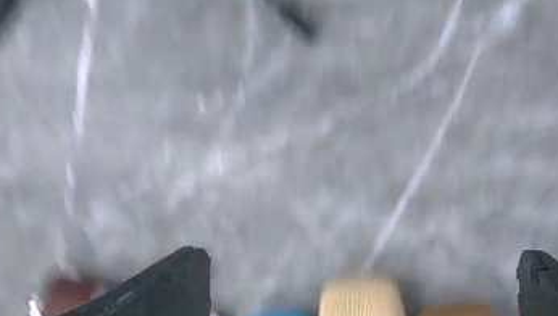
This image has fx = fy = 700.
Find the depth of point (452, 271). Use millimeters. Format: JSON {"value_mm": 372}
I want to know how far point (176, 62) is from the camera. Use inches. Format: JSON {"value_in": 15.9}
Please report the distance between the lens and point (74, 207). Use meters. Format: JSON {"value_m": 0.415}
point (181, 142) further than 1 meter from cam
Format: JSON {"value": false}
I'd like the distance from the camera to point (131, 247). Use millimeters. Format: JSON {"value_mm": 408}
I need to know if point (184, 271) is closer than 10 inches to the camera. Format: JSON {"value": true}
